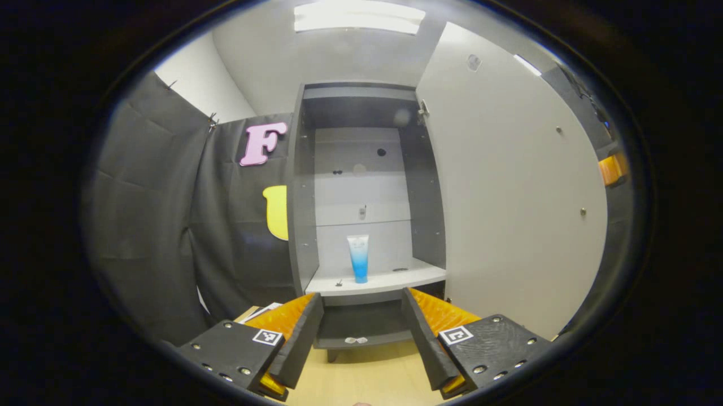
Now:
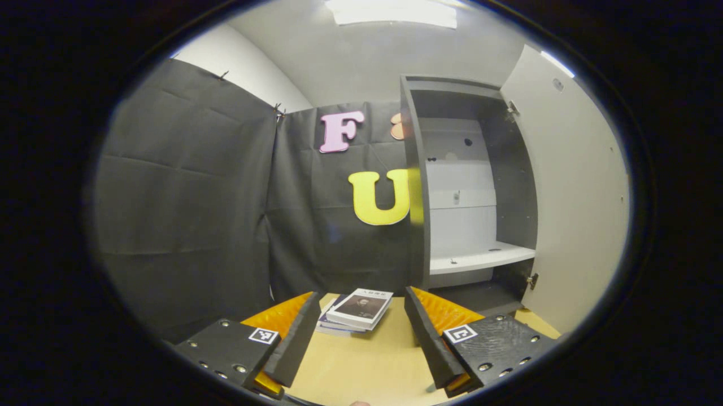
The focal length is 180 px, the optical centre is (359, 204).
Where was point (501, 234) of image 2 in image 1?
[417, 250]
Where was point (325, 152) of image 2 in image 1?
[245, 165]
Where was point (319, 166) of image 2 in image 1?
[238, 180]
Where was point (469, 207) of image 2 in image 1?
[377, 222]
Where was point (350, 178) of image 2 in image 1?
[264, 192]
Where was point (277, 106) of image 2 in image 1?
[212, 116]
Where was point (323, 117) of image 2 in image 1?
[248, 129]
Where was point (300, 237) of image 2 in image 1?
[220, 251]
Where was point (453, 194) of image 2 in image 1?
[358, 208]
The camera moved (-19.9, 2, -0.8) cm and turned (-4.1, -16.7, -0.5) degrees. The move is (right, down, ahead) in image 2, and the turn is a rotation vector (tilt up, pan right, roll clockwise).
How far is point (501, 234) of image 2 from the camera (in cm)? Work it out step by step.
Match in image 1: (417, 250)
Lens distortion: too large to triangulate
Depth by eye ≈ 57.4 cm
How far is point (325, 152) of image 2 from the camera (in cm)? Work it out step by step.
Match in image 1: (245, 165)
Lens distortion: too large to triangulate
Depth by eye ≈ 108.0 cm
